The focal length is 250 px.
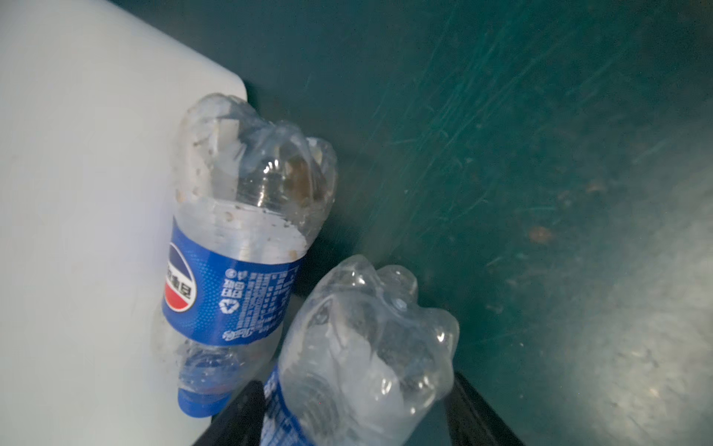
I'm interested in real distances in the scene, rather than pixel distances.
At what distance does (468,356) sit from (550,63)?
106mm

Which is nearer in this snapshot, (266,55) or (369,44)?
(369,44)

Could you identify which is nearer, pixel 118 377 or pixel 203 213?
pixel 203 213

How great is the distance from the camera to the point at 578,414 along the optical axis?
0.303ft

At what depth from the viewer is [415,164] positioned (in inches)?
4.29

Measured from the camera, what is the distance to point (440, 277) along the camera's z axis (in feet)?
0.360

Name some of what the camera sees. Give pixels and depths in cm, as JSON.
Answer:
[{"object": "bin wall", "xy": [77, 232], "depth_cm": 8.8}]

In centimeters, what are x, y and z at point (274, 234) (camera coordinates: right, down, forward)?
(-2.5, -0.2, 8.3)

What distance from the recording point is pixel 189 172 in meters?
0.084

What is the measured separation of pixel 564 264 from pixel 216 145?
125mm

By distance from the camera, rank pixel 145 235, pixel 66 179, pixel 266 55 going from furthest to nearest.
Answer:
1. pixel 266 55
2. pixel 145 235
3. pixel 66 179

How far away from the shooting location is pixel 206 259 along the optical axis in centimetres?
8.8

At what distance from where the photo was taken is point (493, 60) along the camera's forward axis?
0.091m

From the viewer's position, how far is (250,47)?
144mm

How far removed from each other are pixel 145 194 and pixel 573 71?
16.1cm

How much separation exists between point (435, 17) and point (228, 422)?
0.479ft

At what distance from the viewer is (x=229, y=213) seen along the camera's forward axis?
0.270 ft

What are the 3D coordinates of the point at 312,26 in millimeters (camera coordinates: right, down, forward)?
(-19, -100, 124)
